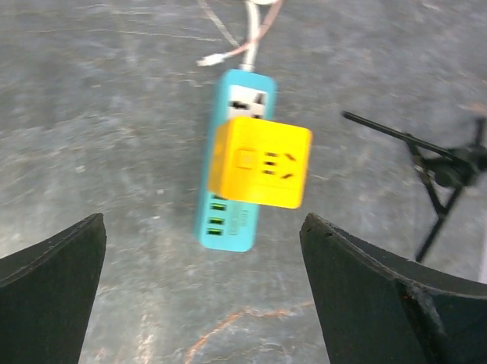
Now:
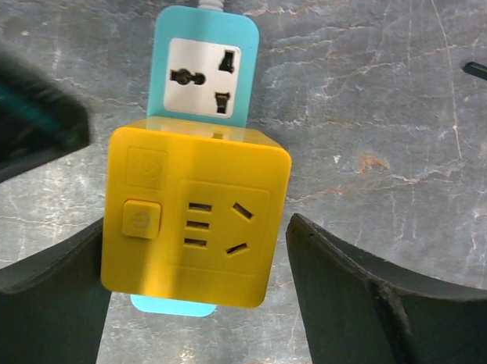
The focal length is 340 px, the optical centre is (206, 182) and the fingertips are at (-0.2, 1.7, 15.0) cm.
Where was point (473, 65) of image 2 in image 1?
[347, 113]
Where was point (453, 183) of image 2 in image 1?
[347, 180]
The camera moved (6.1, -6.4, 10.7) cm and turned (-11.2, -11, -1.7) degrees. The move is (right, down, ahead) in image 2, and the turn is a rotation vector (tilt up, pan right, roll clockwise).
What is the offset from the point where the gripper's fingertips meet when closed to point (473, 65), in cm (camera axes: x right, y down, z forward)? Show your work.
Match in image 1: (347, 113)
Lens distortion: small
Corrected for the turn = (347, 113) rotated by (11.2, 11, 1.7) degrees = (448, 34)
Disparity in y = 34 - 65 = -31 px
Pixels from centre = 34 - 182 = -148 px
Depth = (focal length · move down - pixels from centre · move ahead) / disparity = (340 · (-6.4) - (-148) · 10.7) / (-31) = (-2176 - (-1583.6)) / (-31) = -592.4 / (-31) = 19.1 cm
Right of the camera ≈ 15.2 cm
Down from the camera ≈ -6.7 cm
From the fingertips = (right, down, depth) - fingertips = (15.2, -6.7, 19.1) - (-0.2, 1.7, 15.0) = (15.4, -8.4, 4.1) cm
Between the fingers? no
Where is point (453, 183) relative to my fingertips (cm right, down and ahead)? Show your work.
Match in image 1: (347, 180)
Lens distortion: small
Corrected for the turn = (347, 180) rotated by (11.2, 11, 1.7) degrees = (437, 114)
Disparity in y = 114 - 183 = -69 px
Pixels from centre = 114 - 182 = -68 px
Depth = (focal length · move down - pixels from centre · move ahead) / disparity = (340 · (-6.4) - (-68) · 10.7) / (-69) = (-2176 - (-727.6)) / (-69) = -1448.4 / (-69) = 21.0 cm
Right of the camera ≈ 15.5 cm
Down from the camera ≈ 0.0 cm
From the fingertips = (right, down, depth) - fingertips = (15.5, 0.0, 21.0) - (-0.2, 1.7, 15.0) = (15.7, -1.7, 6.0) cm
Between the fingers? no
